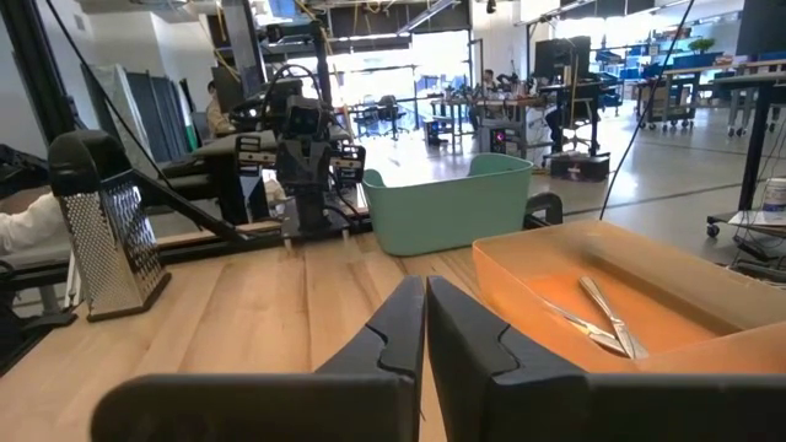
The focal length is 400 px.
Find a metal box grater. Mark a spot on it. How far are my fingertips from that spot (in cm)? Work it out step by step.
Where the fingertips would meet: at (427, 291), depth ≈ 10.9 cm
Metal box grater: at (124, 276), depth ≈ 53.0 cm
Forward = object depth - fingertip depth = 53.0 - 10.9 = 42.1 cm
Right of the fingertips ≈ -36.5 cm
Down from the fingertips ≈ 5.3 cm
Distance = sqrt(forward^2 + right^2 + down^2) = sqrt(42.1^2 + (-36.5)^2 + 5.3^2) = 56.0 cm
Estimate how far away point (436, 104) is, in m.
5.665
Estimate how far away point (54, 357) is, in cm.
45.7
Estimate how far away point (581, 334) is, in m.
0.308
